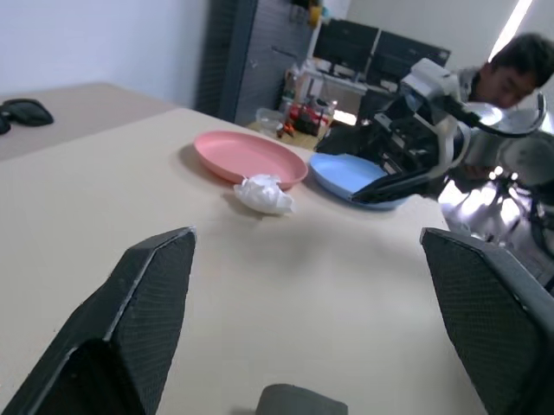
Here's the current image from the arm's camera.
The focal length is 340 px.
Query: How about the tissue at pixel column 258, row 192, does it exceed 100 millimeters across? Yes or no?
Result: No
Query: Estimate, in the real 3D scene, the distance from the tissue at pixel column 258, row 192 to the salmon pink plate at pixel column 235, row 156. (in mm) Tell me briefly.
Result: About 178 millimeters, straight-line.
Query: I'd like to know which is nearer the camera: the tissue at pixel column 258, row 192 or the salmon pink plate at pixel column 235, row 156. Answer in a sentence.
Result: The tissue is the nearer one.
